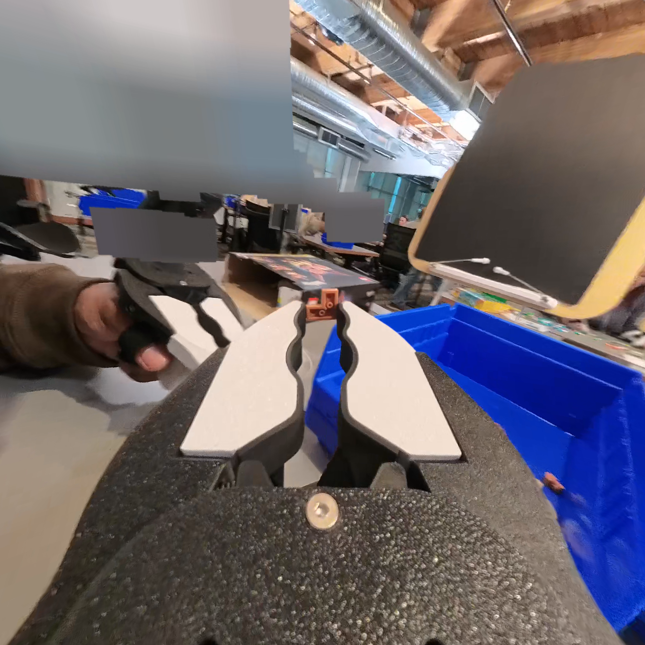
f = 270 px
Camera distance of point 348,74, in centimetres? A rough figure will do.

471 centimetres.

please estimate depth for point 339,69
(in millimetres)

4496 millimetres.

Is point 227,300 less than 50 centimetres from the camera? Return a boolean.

True

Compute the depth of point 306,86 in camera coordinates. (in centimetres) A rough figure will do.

449 centimetres.

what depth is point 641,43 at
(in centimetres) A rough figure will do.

276 centimetres.

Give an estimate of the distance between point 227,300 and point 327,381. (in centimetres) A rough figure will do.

12 centimetres.

